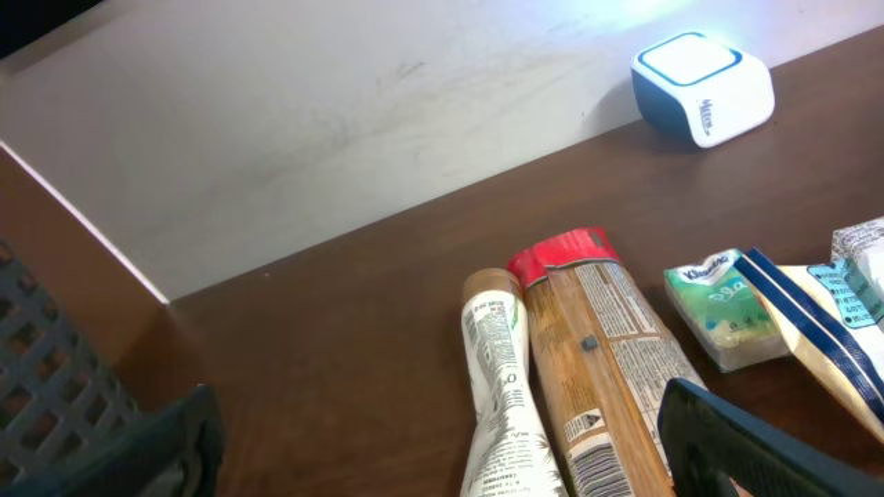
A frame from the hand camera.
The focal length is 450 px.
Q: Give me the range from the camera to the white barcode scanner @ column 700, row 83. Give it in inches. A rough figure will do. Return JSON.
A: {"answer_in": 17}
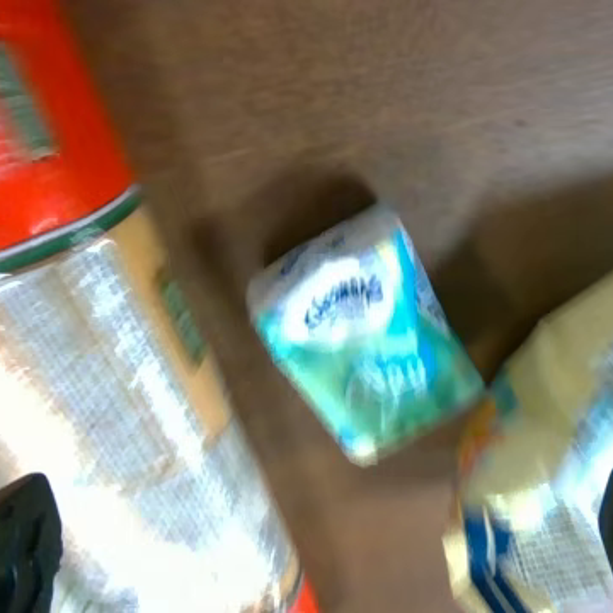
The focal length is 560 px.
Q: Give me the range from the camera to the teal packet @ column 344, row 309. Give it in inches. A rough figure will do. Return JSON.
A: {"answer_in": 7}
